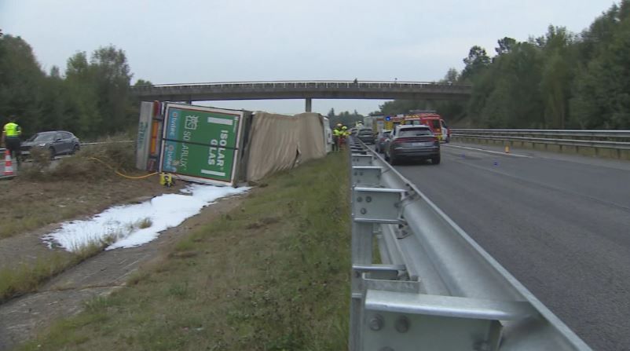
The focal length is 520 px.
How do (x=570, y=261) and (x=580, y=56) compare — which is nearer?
(x=570, y=261)

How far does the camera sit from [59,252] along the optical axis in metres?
8.48

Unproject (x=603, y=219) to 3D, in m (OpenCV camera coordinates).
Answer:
(4.84, 0.74, 8.65)

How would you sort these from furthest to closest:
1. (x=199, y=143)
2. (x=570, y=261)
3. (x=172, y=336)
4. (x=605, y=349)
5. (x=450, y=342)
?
(x=199, y=143), (x=570, y=261), (x=172, y=336), (x=605, y=349), (x=450, y=342)

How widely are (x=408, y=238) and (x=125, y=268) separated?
5.84 metres

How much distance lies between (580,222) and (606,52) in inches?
1577

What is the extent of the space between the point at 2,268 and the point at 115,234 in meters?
2.62

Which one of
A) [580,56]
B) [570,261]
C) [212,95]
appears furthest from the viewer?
[212,95]

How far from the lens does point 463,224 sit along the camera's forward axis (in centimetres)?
868

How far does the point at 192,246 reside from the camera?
8.36 meters

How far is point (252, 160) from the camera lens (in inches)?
705

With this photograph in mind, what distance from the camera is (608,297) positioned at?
492 centimetres

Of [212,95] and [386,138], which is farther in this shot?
[212,95]

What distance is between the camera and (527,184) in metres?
13.6

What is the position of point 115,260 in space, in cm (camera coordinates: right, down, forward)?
(-322, 137, 830)

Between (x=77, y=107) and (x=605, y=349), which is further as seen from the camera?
(x=77, y=107)

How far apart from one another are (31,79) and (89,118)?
1624 cm

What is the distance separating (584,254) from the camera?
258 inches

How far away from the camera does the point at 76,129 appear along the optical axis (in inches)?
2212

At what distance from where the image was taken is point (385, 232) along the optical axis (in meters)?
4.20

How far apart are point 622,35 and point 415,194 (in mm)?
44104

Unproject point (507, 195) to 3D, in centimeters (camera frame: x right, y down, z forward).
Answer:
(447, 46, 1196)

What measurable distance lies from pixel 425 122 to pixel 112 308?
39.3 metres
